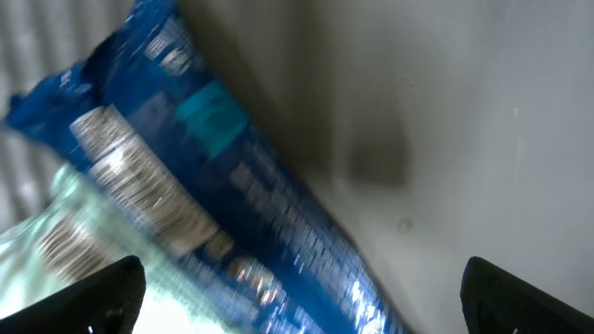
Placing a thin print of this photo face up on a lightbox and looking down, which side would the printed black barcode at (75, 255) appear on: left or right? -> left
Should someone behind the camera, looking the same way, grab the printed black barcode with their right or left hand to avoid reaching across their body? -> left
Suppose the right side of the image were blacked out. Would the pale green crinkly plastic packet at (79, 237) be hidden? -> no
